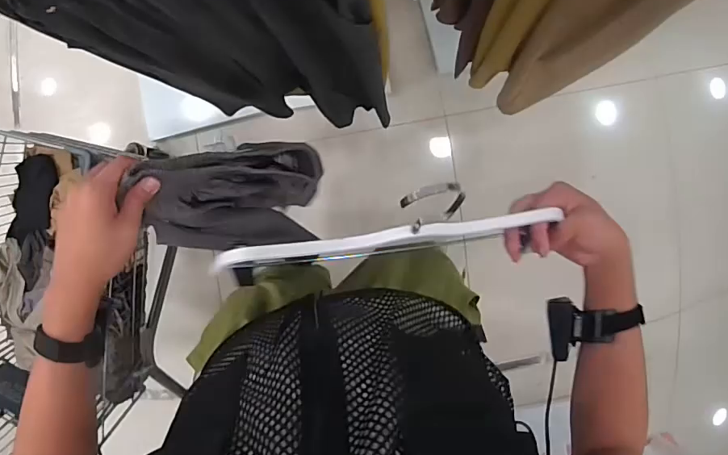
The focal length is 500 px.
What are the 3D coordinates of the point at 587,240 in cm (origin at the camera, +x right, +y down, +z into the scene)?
(24.0, 2.1, 49.3)

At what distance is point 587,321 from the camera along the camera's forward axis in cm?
51.8

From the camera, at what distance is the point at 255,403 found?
35.3 centimetres

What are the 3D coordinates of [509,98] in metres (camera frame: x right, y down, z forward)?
(0.318, -0.257, 1.001)

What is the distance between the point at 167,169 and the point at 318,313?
0.20 m

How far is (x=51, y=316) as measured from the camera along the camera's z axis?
383 millimetres

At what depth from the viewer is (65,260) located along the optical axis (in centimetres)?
38.7

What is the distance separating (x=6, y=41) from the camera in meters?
1.47

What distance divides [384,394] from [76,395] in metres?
0.29

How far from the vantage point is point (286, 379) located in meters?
0.37

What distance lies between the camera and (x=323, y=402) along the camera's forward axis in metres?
0.34

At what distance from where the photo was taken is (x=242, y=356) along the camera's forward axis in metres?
0.43

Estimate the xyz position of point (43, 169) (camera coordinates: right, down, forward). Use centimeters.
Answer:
(-74.0, -12.2, 98.2)

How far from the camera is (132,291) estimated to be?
101.5 cm
